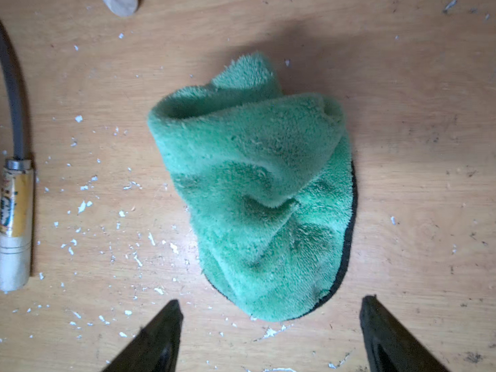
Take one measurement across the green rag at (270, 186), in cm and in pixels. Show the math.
Real span ≈ 15.7 cm
Endpoints: (226, 67), (315, 308)
Span in pixels = √((315 − 226)² + (308 − 67)²) = 257 px
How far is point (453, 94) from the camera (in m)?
0.153
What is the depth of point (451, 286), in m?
0.174
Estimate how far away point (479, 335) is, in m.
0.176
